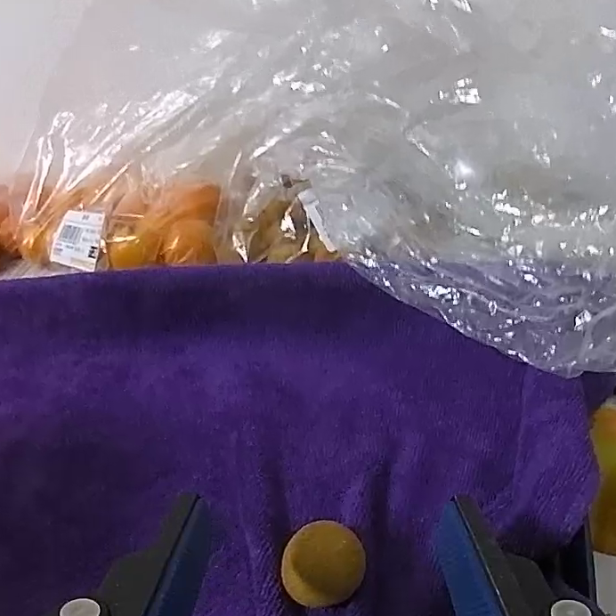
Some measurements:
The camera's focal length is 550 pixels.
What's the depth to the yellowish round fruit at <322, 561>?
144 mm
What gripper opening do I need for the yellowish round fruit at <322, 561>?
24 mm
